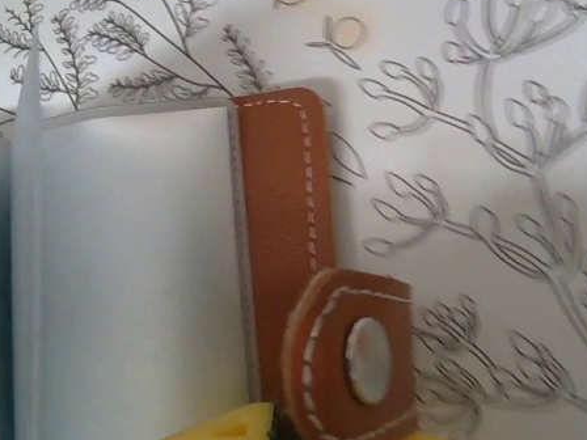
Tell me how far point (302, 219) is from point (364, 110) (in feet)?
0.083

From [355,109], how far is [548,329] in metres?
0.054

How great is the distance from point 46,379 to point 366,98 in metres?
0.087

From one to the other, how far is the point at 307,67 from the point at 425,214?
39 mm

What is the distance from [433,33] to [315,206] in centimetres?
4.1

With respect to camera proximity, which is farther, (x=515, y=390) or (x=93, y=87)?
(x=93, y=87)

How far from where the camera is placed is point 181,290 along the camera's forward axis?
0.098 meters

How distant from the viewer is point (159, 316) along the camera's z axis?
0.098m

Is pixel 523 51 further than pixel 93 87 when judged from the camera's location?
No

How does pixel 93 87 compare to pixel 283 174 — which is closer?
pixel 283 174

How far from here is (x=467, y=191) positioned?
0.096 metres

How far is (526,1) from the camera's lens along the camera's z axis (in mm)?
97

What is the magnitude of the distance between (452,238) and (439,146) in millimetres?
18

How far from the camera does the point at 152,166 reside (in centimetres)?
9.9

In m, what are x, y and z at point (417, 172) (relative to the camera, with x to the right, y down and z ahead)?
(0.024, -0.009, 0.099)

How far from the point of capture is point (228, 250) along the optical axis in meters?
0.102

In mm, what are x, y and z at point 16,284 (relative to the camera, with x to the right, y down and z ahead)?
(-59, 14, 107)

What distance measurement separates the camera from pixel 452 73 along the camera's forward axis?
0.326 ft

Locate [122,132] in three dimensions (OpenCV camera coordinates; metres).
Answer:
(-0.034, -0.017, 0.101)

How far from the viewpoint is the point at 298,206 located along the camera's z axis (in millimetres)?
101

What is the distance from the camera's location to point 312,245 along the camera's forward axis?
0.099 m
